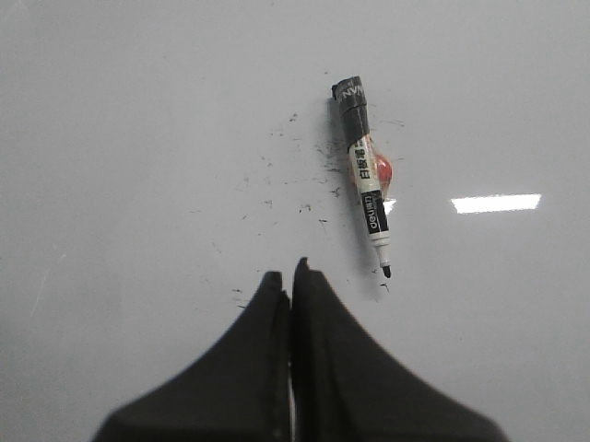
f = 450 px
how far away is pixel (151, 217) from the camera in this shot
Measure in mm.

About 343 mm.

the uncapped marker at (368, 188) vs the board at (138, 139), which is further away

The board.

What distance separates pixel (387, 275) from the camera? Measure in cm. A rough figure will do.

Approximately 30 cm.

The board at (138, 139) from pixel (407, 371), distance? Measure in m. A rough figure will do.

I'd say 0.32 m.

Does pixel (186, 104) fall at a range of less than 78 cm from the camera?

yes

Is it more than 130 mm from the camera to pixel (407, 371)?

no

